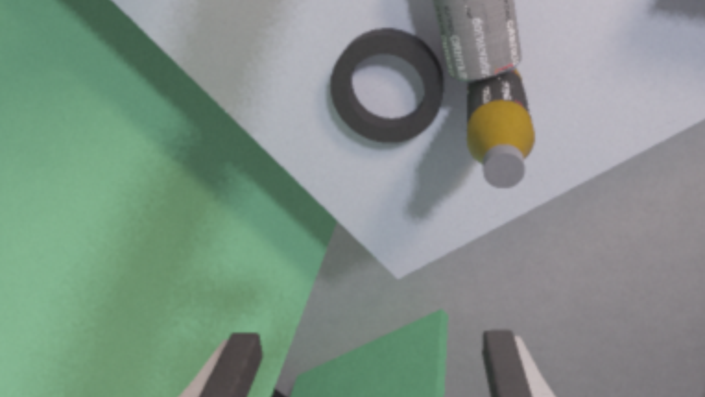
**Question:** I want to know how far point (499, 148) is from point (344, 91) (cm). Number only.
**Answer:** 20

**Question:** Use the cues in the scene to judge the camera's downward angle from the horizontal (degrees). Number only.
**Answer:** 53

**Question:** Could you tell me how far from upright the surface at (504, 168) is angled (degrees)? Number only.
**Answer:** 90

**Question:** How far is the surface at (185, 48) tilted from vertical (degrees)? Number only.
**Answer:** 90

